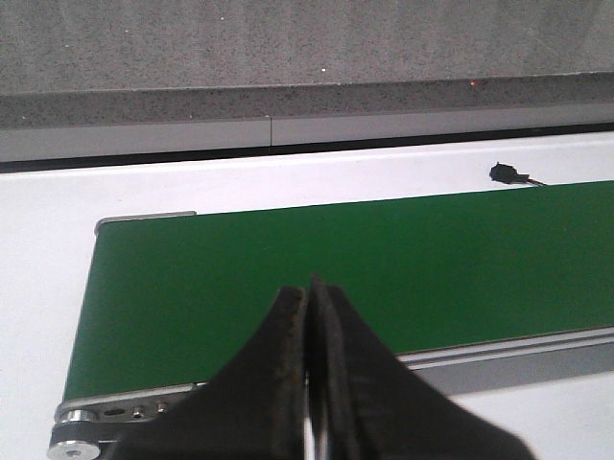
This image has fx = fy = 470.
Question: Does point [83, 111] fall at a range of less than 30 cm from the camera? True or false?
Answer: false

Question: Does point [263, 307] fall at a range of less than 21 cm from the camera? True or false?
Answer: false

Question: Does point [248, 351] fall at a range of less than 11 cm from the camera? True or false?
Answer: true

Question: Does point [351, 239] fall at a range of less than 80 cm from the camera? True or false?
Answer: true

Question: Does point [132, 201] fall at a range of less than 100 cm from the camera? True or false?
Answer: true

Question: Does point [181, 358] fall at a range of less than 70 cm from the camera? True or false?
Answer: true

